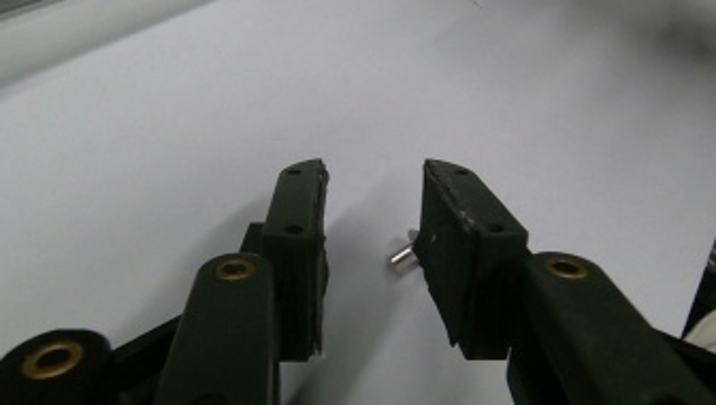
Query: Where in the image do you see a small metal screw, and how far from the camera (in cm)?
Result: (401, 256), 12.1 cm
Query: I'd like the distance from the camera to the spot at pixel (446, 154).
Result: approximately 14.5 cm
